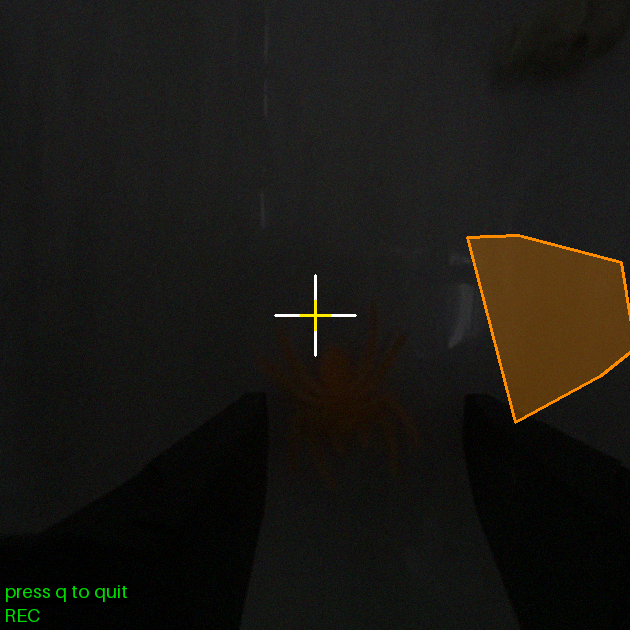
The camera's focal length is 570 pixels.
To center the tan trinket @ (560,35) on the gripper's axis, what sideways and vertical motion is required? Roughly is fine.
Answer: Move the gripper 34 millimetres to the right and 69 millimetres up.
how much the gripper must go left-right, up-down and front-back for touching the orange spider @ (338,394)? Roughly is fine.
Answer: 6 millimetres to the left, 4 millimetres up and 2 millimetres forward, gripper frame.
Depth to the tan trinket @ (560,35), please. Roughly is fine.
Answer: 102 millimetres from the camera.
